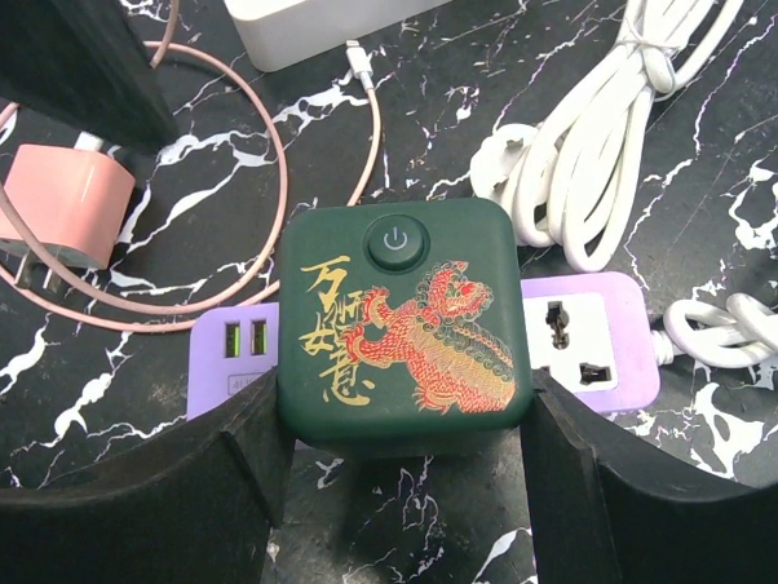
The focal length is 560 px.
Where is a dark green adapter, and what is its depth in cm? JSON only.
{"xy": [402, 328], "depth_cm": 12.4}
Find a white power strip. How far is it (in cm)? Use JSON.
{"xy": [291, 29], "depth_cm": 24.8}
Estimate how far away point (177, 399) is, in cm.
21.9
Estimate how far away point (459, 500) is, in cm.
20.4
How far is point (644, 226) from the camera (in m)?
0.233
